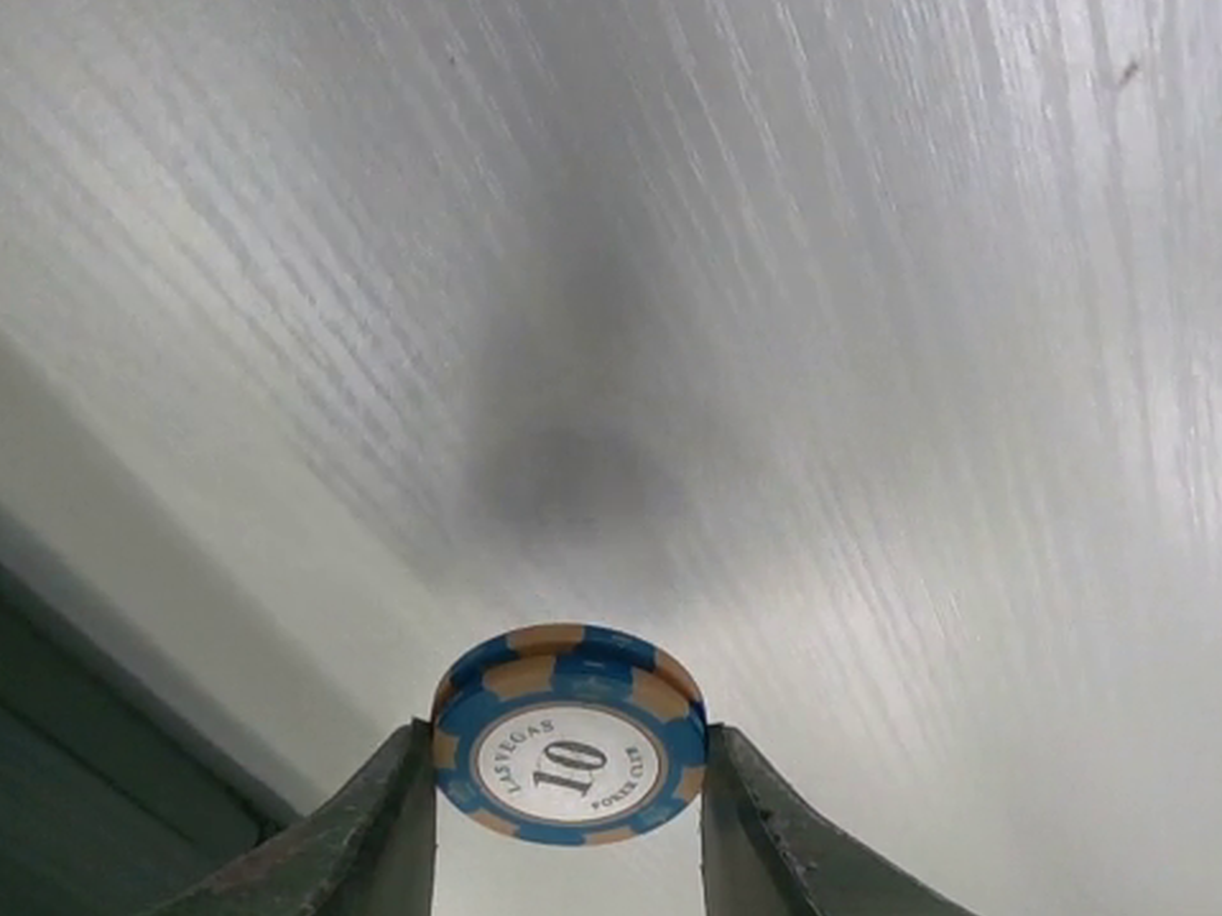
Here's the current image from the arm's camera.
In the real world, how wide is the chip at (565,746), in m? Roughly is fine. around 0.04m
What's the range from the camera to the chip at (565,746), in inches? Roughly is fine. around 5in
